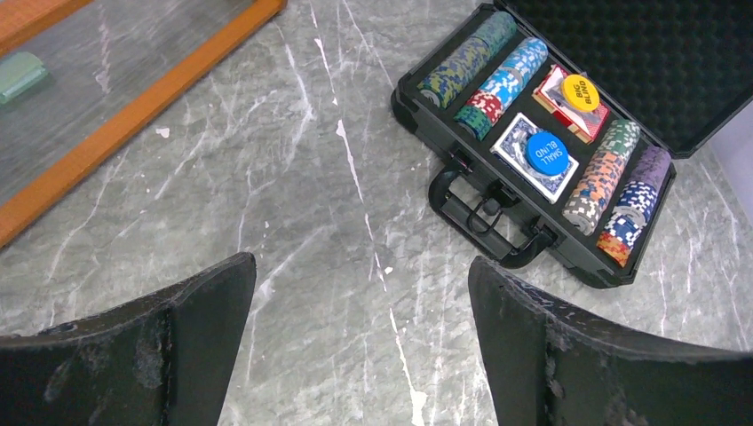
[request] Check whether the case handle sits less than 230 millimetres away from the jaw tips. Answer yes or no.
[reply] No
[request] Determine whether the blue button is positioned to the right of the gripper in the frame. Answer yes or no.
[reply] Yes
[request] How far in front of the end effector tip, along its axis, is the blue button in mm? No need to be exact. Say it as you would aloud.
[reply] Two hundred twenty-one millimetres
